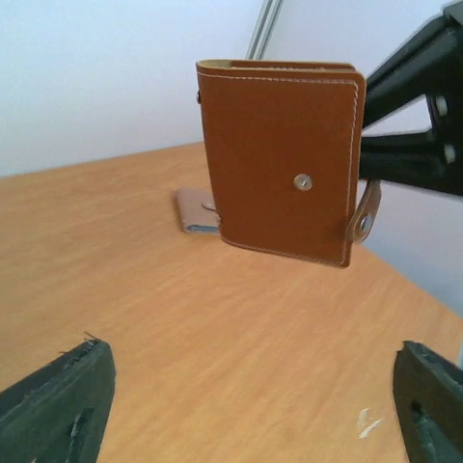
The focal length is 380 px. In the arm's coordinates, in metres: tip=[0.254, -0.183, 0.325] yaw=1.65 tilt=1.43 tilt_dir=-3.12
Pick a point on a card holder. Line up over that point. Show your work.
Card holder: pixel (285, 159)
Where the gripper would land: below the picture
Gap right in the picture ~ 0.009 m
Gap up in the picture ~ 0.101 m
Picture right, in the arm's axes = (cos(yaw), sin(yaw)) = (cos(1.65), sin(1.65)) = (-0.079, 0.997)
Picture up, in the arm's axes = (-sin(yaw), cos(yaw)) = (-0.997, -0.079)
Move = gap right * picture right + gap up * picture up = 0.009 * (-0.079, 0.997) + 0.101 * (-0.997, -0.079) = (-0.101, 0.001) m
Goal = tip + move = (0.254, -0.183) + (-0.101, 0.001) = (0.153, -0.182) m
Distance to move = sqrt((-0.101)**2 + 0.001**2) = 0.101 m
Lined up before the move (within 0.02 m)? 0.101 >= 0.02, so no
